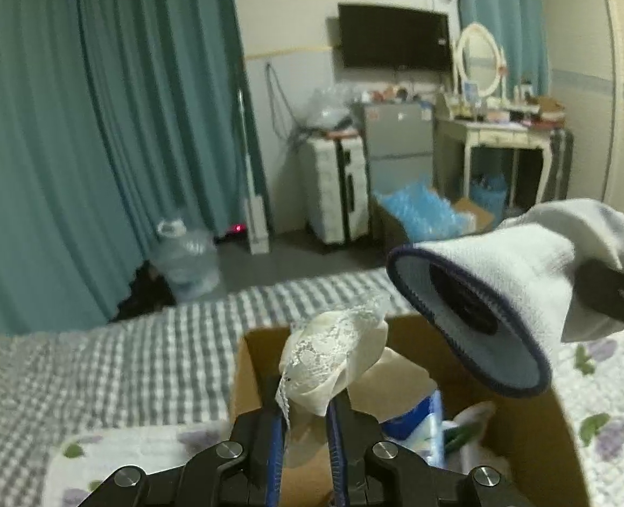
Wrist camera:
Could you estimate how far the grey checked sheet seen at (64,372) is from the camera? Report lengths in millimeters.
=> It's about 347 millimetres away.
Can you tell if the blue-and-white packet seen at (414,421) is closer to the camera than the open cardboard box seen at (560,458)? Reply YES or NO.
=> NO
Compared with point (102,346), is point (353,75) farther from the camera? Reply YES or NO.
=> YES
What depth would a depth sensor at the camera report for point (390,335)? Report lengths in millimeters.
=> 236 millimetres or so.
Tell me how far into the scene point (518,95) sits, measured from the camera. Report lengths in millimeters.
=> Roughly 1821 millimetres.
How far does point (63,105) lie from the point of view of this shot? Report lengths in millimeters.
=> Point (63,105) sits about 1172 millimetres away.
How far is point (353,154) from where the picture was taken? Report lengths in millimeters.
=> That's 1597 millimetres.
